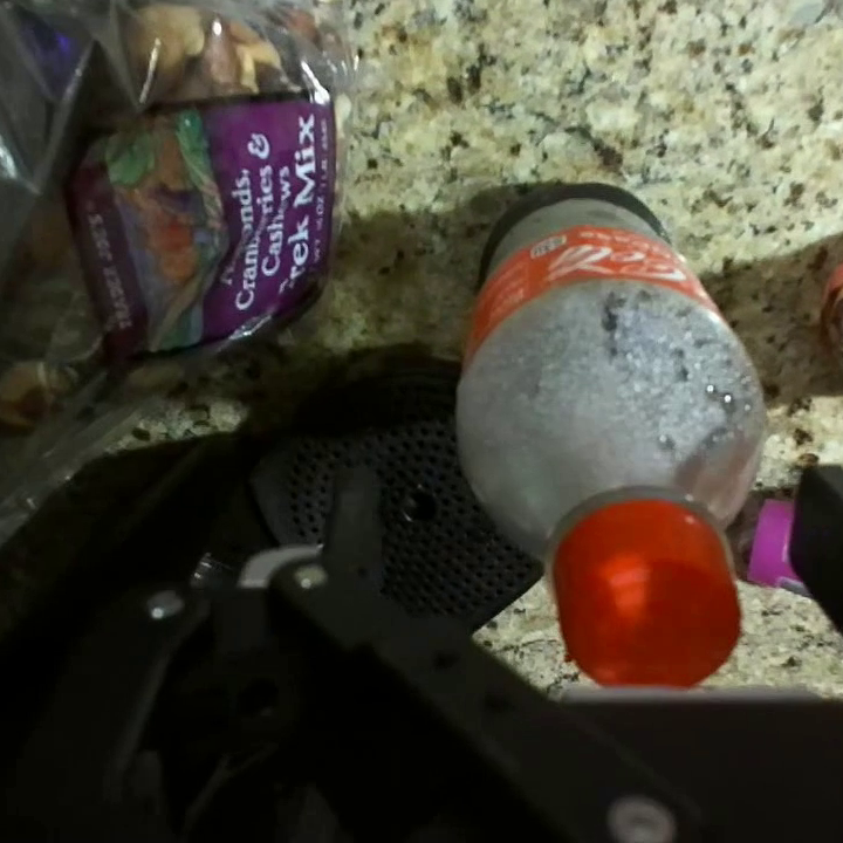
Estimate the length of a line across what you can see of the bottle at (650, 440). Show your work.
Real size ≈ 6.5 cm
Endpoints: (457, 416), (759, 454)
Apparent size = √((759 - 457)² + (454 - 416)²) = 304 px
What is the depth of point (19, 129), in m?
0.168
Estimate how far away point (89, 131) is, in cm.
20.1
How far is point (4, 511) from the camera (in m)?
0.229
